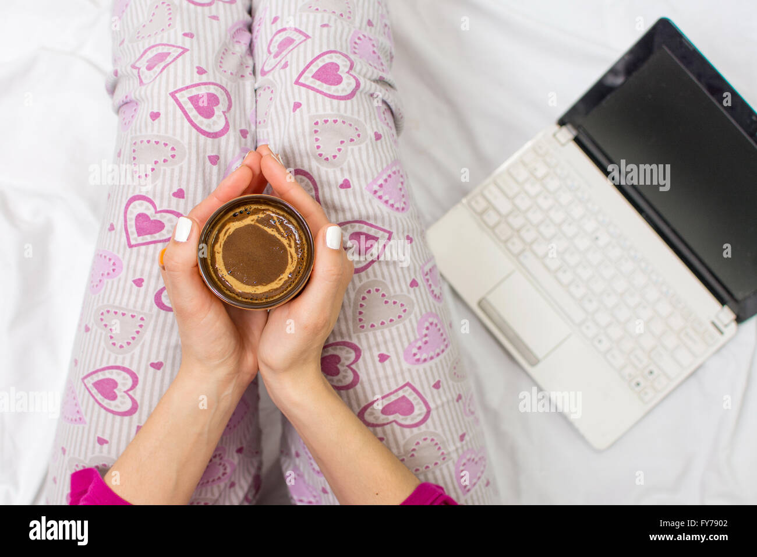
depth of point column 694, row 168
(in cm) Spell it out. -> Fifty-eight centimetres
in the picture how much farther away point column 736, row 67 is than the glass coffee cup at pixel column 255, row 251
(in cm) Spell it out. -> Twenty-five centimetres
Checking: how far is the laptop keyboard from my camera right now (cm)? Spell it out. -> Sixty-two centimetres
Estimate, in the real 3D scene, the distance from the laptop keyboard at pixel column 590, row 270 to the white key at pixel column 552, row 286. (in cm) Spell it out. -> Four centimetres
Estimate the camera's range to the white key at pixel column 552, row 286. (in cm) Spell it out. -> Sixty-three centimetres
How much distance separates the camera from point column 587, row 205 (cm)? Spell it out. -> Sixty-three centimetres
please estimate depth for point column 688, row 138
(in cm) Spell it out. -> Fifty-eight centimetres
